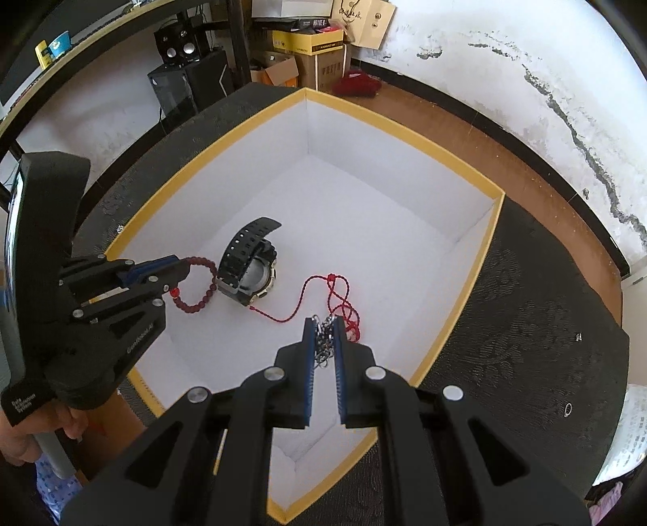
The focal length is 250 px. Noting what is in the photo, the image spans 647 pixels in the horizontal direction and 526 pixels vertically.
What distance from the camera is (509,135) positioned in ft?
3.17

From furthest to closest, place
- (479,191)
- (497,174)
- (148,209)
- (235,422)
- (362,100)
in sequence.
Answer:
(362,100)
(497,174)
(479,191)
(148,209)
(235,422)

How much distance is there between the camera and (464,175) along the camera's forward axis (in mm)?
194

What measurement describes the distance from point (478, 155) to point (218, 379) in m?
1.36

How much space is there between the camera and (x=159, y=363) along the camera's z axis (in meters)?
0.17

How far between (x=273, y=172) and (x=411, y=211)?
0.579ft

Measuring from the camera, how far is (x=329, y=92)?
1.15m

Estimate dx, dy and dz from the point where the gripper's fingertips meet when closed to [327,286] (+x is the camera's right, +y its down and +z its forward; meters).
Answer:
(0.002, -0.015, 0.122)

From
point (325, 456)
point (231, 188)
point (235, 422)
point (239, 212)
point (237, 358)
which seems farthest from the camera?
point (239, 212)

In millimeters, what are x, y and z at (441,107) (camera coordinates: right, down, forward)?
(696, -940, 1135)

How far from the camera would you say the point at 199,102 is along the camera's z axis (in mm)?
741

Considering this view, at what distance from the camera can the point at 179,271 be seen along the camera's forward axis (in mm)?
171

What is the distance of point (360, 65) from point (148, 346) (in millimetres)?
1756

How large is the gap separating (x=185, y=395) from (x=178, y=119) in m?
1.26

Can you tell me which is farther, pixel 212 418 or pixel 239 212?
pixel 239 212

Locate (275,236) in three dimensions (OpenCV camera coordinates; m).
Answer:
(-0.054, -0.032, 0.273)

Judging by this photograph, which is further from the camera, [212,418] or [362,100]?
[362,100]

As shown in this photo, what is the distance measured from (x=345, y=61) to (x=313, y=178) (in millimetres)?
1256

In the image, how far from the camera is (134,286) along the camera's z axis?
12.3 cm

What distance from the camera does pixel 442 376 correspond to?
217mm

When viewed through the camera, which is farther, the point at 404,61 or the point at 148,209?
the point at 404,61

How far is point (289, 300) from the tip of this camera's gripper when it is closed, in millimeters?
122

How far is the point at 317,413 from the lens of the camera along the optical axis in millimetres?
204

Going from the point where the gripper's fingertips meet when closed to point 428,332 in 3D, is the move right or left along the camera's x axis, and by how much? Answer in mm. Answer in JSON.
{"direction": "right", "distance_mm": 74}

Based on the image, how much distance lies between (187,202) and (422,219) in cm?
26.1

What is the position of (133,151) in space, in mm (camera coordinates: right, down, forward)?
(-980, -583, 891)

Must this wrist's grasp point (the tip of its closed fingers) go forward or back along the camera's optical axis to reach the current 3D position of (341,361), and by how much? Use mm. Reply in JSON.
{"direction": "back", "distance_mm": 40}
